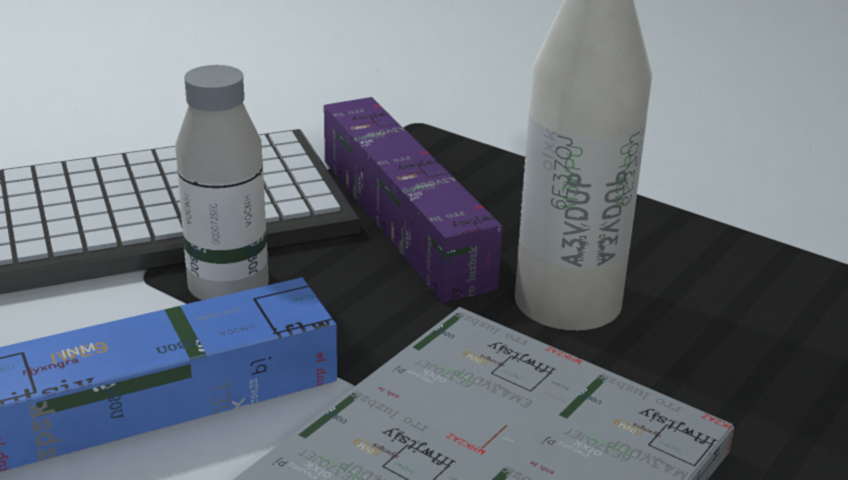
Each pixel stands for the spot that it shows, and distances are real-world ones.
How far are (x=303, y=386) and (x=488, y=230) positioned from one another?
0.137m

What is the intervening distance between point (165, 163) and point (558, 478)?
0.365m

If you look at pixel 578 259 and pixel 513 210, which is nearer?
pixel 578 259

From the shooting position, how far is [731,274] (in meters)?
0.694

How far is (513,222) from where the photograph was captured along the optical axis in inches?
29.15

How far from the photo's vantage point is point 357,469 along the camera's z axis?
0.518 m

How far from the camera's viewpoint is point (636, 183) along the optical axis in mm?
614

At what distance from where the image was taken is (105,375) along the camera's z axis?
0.538 m

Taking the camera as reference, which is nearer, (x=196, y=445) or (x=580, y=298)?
(x=196, y=445)

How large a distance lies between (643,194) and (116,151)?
0.358m

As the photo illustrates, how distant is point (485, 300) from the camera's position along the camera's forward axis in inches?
26.15

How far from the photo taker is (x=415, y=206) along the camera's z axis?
26.32 inches

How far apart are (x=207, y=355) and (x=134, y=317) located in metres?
0.049

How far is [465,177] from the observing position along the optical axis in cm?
79.1

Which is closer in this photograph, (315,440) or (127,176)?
(315,440)

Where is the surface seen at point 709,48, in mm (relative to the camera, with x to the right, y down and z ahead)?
(242, -163, 1007)

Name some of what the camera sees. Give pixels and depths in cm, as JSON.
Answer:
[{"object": "box", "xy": [413, 200], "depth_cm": 67.2}]

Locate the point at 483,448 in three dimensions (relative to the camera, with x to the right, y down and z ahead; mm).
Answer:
(27, 94, 532)
